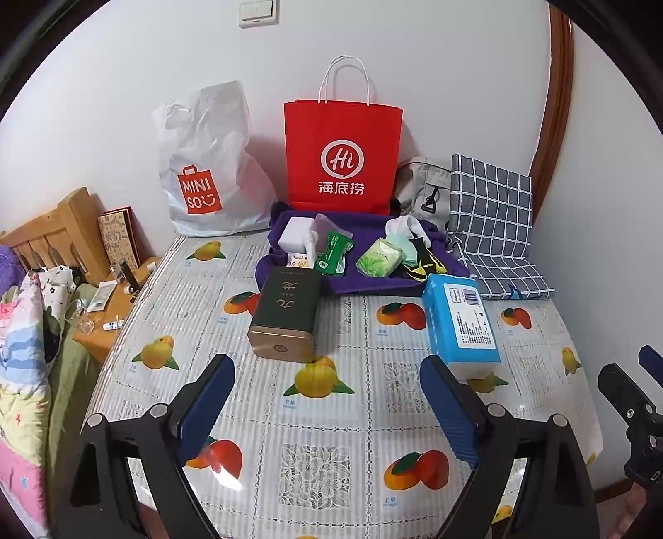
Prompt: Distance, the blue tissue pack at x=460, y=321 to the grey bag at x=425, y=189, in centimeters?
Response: 34 centimeters

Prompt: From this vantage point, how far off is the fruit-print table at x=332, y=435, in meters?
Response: 0.26 meters

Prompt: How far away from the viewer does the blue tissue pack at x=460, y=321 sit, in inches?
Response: 12 inches

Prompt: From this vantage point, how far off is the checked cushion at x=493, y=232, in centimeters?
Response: 49 centimeters

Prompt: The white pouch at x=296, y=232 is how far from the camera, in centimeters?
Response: 48 centimeters

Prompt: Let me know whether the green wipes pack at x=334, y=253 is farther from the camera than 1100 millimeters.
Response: No

